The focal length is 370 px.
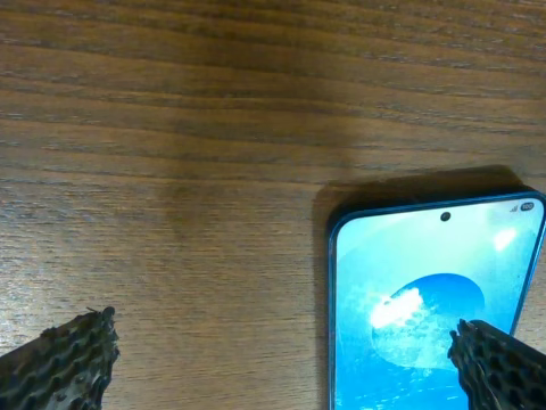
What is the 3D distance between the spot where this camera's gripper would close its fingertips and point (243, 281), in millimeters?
36

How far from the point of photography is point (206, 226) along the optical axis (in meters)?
0.117

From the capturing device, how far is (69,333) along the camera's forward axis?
0.264ft

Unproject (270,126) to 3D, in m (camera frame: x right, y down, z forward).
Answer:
(-0.001, -0.022, 0.106)

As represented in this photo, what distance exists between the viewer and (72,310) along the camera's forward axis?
0.124 m

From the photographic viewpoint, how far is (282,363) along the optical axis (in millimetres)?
146

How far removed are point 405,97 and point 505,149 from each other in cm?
4.2

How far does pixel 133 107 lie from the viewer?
100 mm

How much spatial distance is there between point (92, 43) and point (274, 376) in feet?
0.427

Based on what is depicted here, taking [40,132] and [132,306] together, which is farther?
[132,306]

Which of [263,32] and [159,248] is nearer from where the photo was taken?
[263,32]

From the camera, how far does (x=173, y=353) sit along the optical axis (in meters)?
0.137

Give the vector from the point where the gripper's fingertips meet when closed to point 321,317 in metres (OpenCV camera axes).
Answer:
(0.014, 0.008, 0.043)

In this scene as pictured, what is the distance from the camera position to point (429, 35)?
10.0 centimetres

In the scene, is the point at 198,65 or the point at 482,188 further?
the point at 482,188

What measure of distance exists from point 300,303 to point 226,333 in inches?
1.15

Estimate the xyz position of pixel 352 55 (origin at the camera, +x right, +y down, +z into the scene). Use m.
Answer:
(0.022, -0.041, 0.100)

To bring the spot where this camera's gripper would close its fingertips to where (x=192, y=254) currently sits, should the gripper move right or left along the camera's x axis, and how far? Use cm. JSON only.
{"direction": "left", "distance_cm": 3.0}

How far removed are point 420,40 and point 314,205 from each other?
56 mm

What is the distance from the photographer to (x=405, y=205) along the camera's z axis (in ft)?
0.374

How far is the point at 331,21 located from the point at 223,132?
0.136ft

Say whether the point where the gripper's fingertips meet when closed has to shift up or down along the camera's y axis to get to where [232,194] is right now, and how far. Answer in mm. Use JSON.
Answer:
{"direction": "up", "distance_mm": 37}

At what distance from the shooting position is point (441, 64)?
0.104 metres

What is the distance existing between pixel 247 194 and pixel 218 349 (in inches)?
2.49

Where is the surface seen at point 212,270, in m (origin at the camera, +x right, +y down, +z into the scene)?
(-0.020, 0.022, 0.124)
